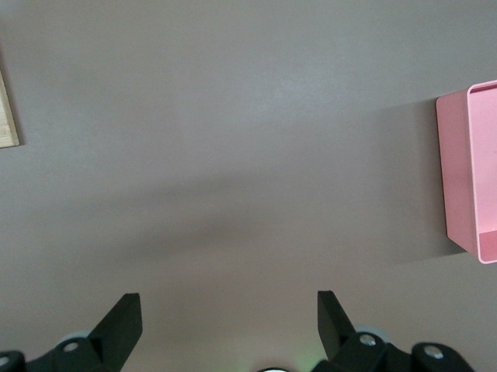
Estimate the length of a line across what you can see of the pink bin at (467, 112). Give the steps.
Real size ≈ 30.3 cm
Edge pixels: (466, 89), (466, 249)
Apparent size = 249 - 89 = 160 px
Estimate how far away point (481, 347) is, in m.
0.687
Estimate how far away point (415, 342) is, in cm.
68.5
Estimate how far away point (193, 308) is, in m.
0.669
